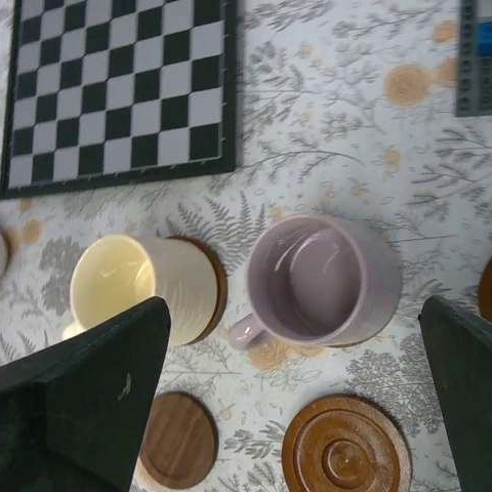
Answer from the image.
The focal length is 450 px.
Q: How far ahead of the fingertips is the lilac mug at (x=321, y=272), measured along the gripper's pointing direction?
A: ~6.3 inches.
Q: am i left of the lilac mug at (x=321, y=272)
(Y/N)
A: Y.
